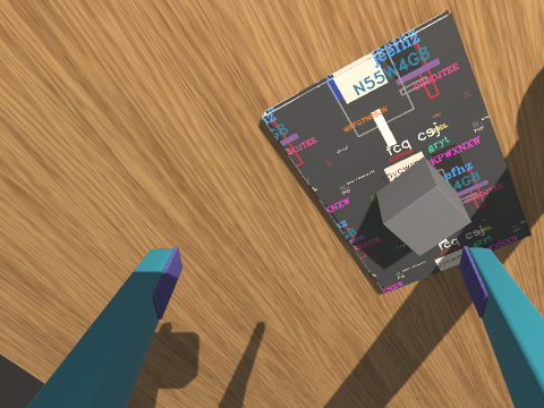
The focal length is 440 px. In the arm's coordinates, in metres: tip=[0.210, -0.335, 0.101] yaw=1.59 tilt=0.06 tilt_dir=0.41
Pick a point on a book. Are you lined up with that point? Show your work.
Book: pixel (392, 133)
Going straight down, the gripper lands at: (315, 44)
Gap right in the image: about 0.048 m
Gap up in the image: about -0.051 m
Image right, in the arm's axes = (cos(yaw), sin(yaw)) = (cos(1.59), sin(1.59)) = (-0.019, 1.000)
Image up, in the arm's axes = (-sin(yaw), cos(yaw)) = (-1.000, -0.019)
Move = gap right * image right + gap up * image up = 0.048 * (-0.019, 1.000) + (-0.051) * (-1.000, -0.019) = (0.050, 0.049) m
New position = tip + move = (0.210, -0.335) + (0.050, 0.049) = (0.260, -0.286) m
Distance to move = sqrt(0.050^2 + 0.049^2) = 0.070 m
Lined up (within 0.02 m)? 0.070 >= 0.02, so no
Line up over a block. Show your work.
Block: pixel (422, 207)
Going straight down, the gripper lands at: (315, 44)
Gap right in the image: about 0.064 m
Gap up in the image: about -0.083 m
Image right, in the arm's axes = (cos(yaw), sin(yaw)) = (cos(1.59), sin(1.59)) = (-0.019, 1.000)
Image up, in the arm's axes = (-sin(yaw), cos(yaw)) = (-1.000, -0.019)
Move = gap right * image right + gap up * image up = 0.064 * (-0.019, 1.000) + (-0.083) * (-1.000, -0.019) = (0.082, 0.066) m
New position = tip + move = (0.210, -0.335) + (0.082, 0.066) = (0.292, -0.269) m
Distance to move = sqrt(0.082^2 + 0.066^2) = 0.105 m
Lined up already (within 0.02 m)? 0.105 >= 0.02, so no
